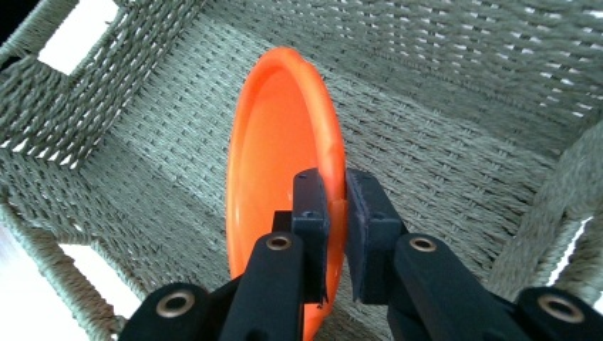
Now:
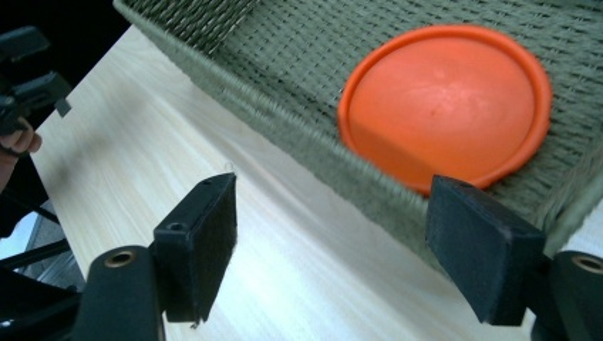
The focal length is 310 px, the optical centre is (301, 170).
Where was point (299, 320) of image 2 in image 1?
out of view
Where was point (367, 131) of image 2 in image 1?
hidden
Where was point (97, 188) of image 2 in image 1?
out of view
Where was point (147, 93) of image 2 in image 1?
hidden
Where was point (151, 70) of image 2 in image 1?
hidden
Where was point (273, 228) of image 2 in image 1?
out of view
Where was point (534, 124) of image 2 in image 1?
hidden
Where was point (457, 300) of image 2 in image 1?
out of view
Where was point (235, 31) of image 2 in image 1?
[122, 116]
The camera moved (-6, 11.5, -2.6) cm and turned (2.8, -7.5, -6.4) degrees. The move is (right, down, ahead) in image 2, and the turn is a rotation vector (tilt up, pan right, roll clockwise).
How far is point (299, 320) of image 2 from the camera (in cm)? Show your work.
Match in image 1: out of view, so can't triangulate
Depth by eye ≈ 23.8 cm
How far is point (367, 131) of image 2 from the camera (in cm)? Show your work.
Match in image 1: hidden, so can't triangulate
Depth by eye ≈ 25.0 cm
